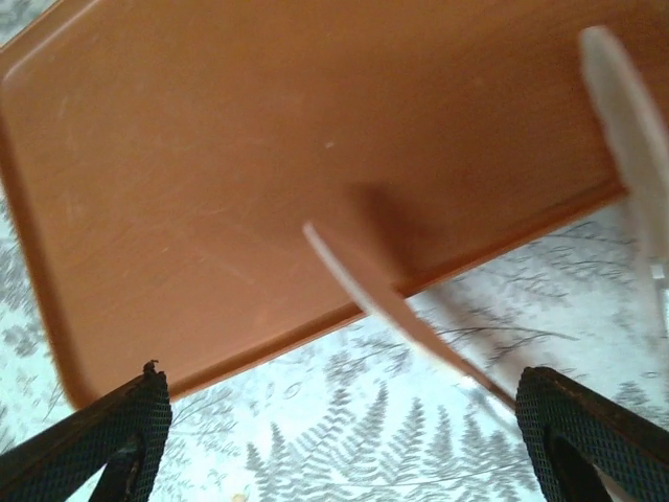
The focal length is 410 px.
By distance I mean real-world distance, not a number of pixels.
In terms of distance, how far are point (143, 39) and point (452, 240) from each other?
229 millimetres

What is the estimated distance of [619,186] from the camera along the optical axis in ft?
0.586

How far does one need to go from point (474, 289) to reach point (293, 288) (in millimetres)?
93

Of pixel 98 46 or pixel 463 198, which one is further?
pixel 98 46

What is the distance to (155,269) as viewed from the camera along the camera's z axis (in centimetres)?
24.7

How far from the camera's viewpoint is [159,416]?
0.299 feet

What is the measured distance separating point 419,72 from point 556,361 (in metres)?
0.155

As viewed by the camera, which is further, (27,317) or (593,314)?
(27,317)

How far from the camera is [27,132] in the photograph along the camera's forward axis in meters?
0.283

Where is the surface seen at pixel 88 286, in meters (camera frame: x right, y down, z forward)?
(-0.161, 0.020, 0.262)

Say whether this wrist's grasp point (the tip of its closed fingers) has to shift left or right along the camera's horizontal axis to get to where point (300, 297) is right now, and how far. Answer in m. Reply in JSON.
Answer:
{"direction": "left", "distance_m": 0.021}

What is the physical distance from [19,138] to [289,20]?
0.696 ft

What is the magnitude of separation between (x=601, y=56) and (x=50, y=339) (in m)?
0.331

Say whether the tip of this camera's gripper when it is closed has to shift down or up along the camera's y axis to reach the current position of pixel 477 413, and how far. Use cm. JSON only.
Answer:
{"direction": "down", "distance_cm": 4.4}

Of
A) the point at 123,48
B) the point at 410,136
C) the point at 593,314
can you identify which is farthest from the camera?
the point at 123,48

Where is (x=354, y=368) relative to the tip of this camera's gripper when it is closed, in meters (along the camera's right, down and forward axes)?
(0.008, 0.027, 0.116)

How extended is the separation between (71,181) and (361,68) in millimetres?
203

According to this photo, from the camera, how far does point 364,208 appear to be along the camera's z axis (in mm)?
212

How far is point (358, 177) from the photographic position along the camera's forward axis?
213 mm

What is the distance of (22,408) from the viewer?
10.88 inches

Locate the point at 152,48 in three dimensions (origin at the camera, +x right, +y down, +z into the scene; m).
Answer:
(-0.116, -0.130, 0.254)

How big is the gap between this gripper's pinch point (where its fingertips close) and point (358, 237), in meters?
0.123

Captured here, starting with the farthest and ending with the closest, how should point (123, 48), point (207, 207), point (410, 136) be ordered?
point (123, 48), point (207, 207), point (410, 136)

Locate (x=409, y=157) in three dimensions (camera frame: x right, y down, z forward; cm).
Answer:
(3.7, -4.9, 20.6)

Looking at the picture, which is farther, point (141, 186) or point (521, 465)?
point (141, 186)

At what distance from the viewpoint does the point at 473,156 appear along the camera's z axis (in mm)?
197

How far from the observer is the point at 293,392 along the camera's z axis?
22.1 cm
